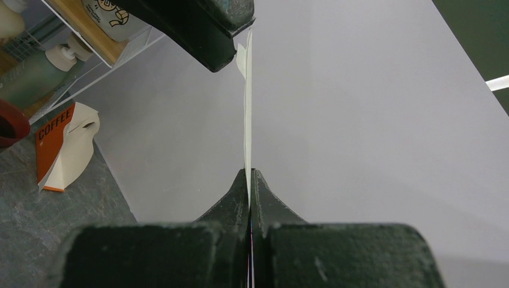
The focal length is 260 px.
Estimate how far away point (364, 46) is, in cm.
63.5
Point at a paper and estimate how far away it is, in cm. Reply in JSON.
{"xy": [73, 156], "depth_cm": 56.2}
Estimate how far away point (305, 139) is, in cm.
65.2
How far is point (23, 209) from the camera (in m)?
0.45
